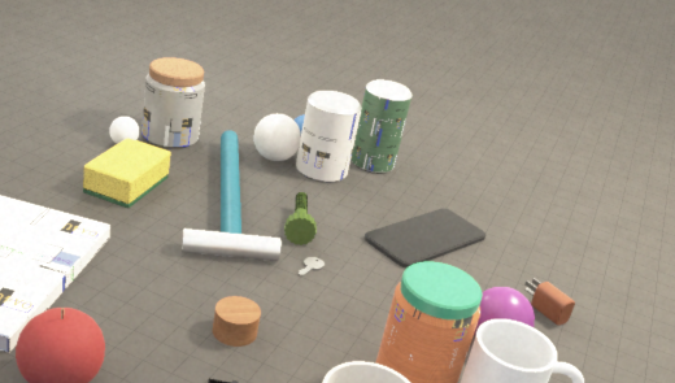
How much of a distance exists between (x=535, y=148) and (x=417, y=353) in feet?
2.431

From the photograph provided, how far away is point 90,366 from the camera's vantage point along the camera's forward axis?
0.695 m

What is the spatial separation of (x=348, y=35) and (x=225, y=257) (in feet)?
3.072

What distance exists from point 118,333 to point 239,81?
716 mm

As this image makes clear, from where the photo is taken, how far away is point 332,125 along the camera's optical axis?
1114mm

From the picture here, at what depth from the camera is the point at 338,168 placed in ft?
3.773

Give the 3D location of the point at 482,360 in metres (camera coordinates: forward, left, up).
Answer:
(0.738, -0.127, -0.148)

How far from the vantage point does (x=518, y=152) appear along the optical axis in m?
1.384

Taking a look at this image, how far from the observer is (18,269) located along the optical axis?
32.56 inches

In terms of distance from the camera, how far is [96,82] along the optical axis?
1.317m

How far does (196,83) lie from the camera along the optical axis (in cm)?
113.1

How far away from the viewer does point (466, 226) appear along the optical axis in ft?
3.630

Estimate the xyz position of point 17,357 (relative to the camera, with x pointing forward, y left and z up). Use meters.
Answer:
(0.690, 0.268, -0.139)

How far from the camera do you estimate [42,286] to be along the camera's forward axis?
0.811 meters

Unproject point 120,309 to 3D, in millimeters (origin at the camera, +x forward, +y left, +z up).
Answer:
(831, 218, -118)
